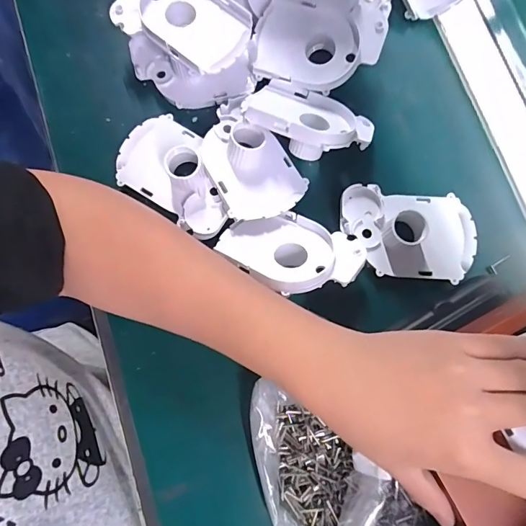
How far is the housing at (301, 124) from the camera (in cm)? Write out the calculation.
Edge pixels: (260, 89), (362, 150)
True size ≈ 9.2 cm
Size in the image = √((362 - 260)² + (150 - 89)²) = 119 px
Focal length ≈ 400 px
Depth = focal length × true size / size in the image = 400 × 9.2 / 119 = 30.9 cm
